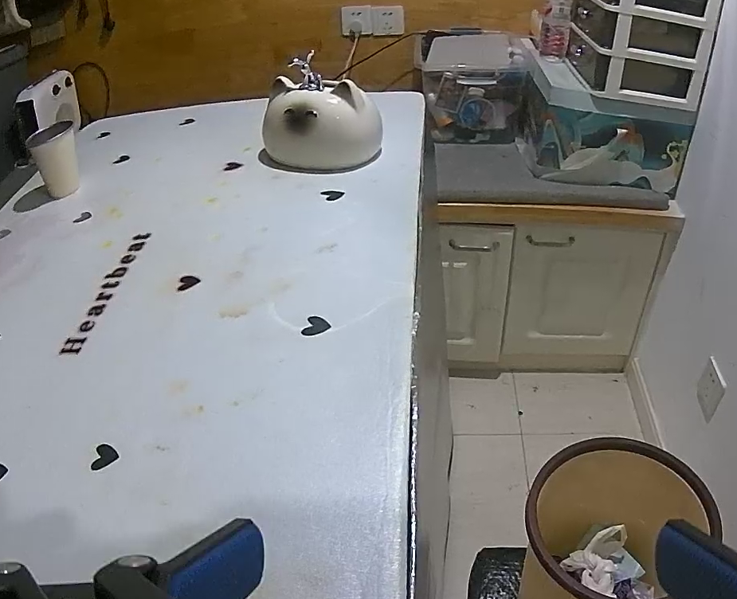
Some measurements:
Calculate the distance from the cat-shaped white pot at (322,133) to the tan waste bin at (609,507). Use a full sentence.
The straight-line distance between the cat-shaped white pot at (322,133) and the tan waste bin at (609,507) is 65.7 centimetres.
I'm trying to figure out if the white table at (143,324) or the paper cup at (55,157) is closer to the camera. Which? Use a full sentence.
Comparing how far the white table at (143,324) and the paper cup at (55,157) are from the camera, the nearer is the white table.
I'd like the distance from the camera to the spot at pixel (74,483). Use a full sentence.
The distance from the camera to the spot at pixel (74,483) comes out to 42.8 centimetres.
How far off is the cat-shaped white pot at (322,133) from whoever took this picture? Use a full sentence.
The camera sees the cat-shaped white pot at (322,133) at a depth of 78.3 centimetres.
